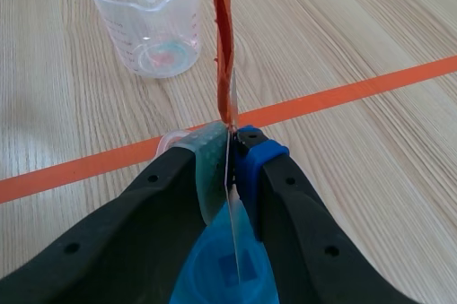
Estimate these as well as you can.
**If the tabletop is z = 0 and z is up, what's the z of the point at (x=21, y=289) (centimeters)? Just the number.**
17.8

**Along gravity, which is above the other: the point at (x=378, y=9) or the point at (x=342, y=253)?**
point at (x=342, y=253)

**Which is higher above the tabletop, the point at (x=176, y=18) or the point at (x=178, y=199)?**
point at (x=178, y=199)

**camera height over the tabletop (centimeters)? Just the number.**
23.8

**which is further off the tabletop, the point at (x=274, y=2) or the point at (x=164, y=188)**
point at (x=164, y=188)

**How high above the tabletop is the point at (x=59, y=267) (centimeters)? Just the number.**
17.5

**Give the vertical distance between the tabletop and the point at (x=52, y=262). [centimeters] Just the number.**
17.5

